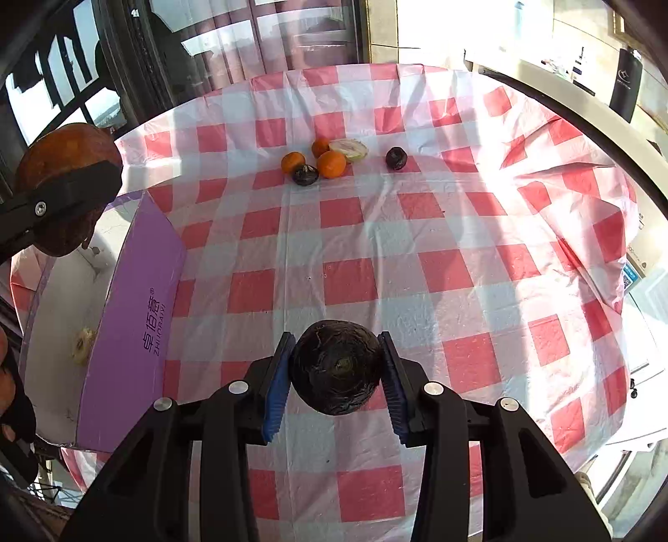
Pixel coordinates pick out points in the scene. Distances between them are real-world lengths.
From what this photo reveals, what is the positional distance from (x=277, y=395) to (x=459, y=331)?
0.712 ft

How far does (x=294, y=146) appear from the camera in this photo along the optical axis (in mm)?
430

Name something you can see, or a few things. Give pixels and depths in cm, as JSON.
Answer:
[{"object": "dark round fruit", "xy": [337, 367], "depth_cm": 9.8}]

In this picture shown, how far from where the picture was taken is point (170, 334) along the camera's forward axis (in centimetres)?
26.6

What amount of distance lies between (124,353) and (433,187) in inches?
17.69

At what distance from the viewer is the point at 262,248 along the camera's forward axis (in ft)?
1.063

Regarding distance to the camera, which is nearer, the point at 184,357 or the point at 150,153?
the point at 184,357

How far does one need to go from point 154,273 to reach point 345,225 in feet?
0.812

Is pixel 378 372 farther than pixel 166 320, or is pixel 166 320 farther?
pixel 166 320

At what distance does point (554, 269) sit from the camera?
0.865ft

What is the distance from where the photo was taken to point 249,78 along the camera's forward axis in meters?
0.521

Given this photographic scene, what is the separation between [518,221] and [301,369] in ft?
1.264

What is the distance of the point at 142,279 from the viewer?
0.219 m

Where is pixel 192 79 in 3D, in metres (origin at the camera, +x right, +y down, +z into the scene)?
(-0.384, -0.532, 0.457)

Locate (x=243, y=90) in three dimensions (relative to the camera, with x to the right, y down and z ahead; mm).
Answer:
(-154, -314, 328)

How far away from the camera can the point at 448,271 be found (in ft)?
0.916

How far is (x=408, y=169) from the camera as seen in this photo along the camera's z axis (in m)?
0.394

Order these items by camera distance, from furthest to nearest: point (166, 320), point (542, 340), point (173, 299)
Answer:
point (173, 299), point (166, 320), point (542, 340)
